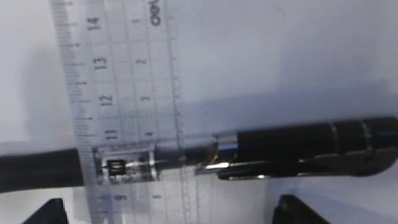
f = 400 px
[request] In the wrist view, how should the gripper be shifted to sit in line with the black pen located at (178, 157) in centimetres? Leave out the unit. Positive means right and up.
[reply] (0.3, 1.7)
[request] Work out how far the black pen located at (178, 157) is from the camera's viewpoint. Report lengths in centimetres. Leave out the unit.
[reply] 11.5
